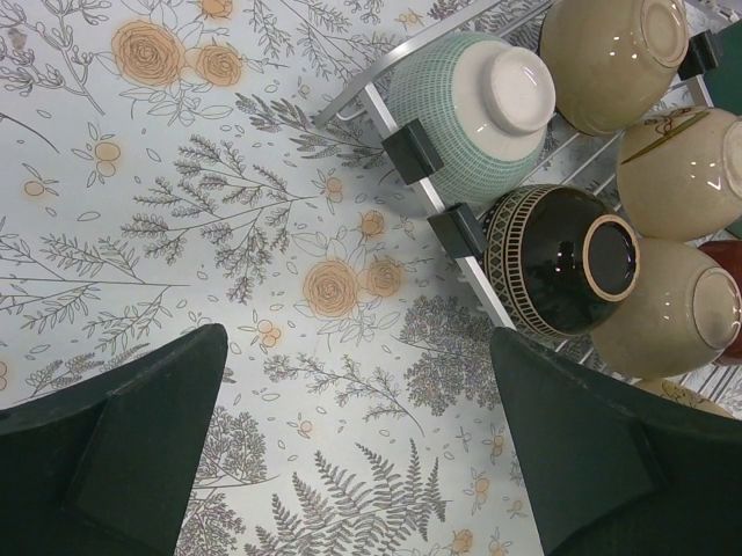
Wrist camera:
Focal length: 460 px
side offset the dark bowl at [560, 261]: 0.118 m right
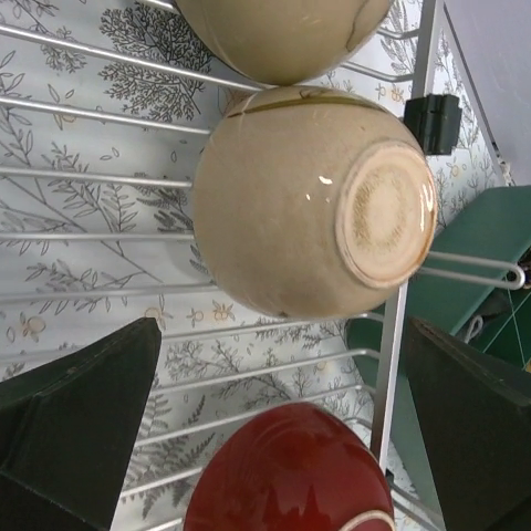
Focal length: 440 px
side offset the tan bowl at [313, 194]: 0.012 m right
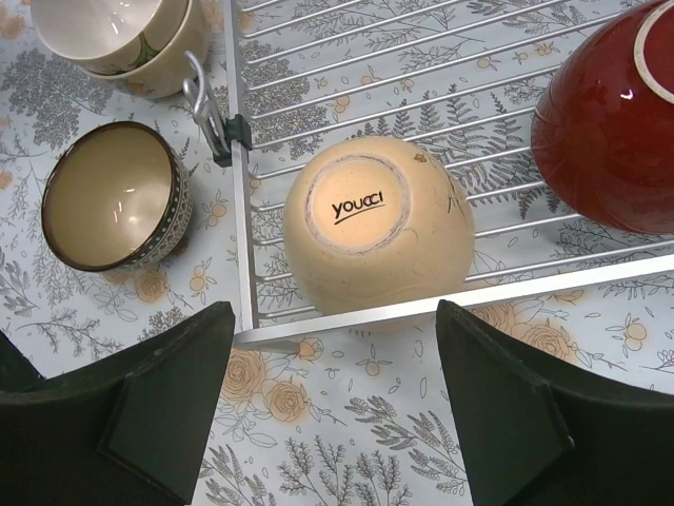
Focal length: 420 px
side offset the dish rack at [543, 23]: 0.152 m right
